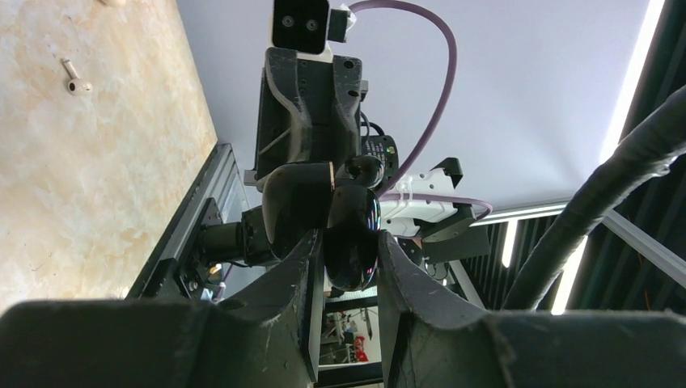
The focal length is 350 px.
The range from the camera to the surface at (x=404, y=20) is 68.6 cm.
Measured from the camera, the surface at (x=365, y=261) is 13.3 cm away.
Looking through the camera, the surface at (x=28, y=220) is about 25.2 cm away.
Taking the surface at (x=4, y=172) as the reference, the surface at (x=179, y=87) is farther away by 32.4 cm.
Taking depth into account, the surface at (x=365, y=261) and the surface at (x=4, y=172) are 26.9 cm apart.
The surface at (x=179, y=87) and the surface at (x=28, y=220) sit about 36.8 cm from each other.
